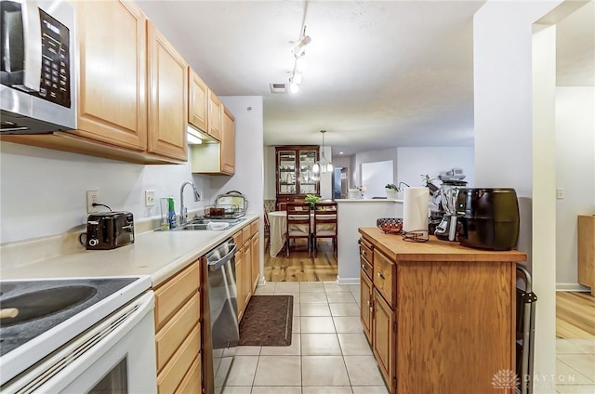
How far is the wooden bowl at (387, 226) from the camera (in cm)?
186.2
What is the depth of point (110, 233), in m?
1.30
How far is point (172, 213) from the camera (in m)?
2.08
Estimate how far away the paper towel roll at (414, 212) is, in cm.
157.0
